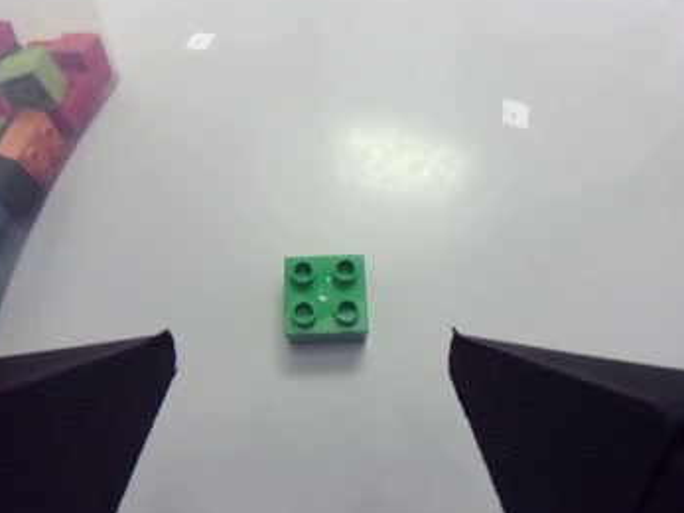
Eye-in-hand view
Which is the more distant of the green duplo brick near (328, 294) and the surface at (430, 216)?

the surface at (430, 216)

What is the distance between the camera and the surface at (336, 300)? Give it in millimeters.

170 millimeters

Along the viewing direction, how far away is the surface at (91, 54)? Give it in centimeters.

20.3 centimeters

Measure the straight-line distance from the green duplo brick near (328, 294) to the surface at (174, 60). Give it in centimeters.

18.2 centimeters

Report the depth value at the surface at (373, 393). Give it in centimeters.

17.4 centimeters

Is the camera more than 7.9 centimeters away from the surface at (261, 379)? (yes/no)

yes

